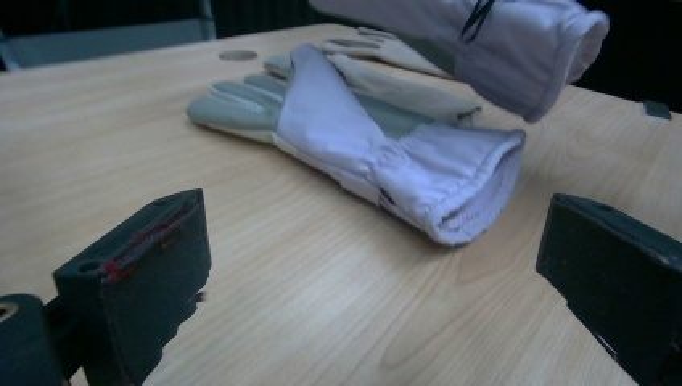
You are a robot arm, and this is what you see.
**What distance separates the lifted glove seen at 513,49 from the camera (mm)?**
About 199 mm.

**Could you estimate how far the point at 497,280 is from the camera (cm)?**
About 17.0 cm.

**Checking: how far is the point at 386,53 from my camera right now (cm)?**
About 44.3 cm.

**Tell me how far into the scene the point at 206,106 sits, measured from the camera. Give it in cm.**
About 27.5 cm.

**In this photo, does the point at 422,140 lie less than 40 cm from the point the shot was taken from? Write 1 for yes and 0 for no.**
1

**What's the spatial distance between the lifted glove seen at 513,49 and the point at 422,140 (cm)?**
About 7.2 cm.

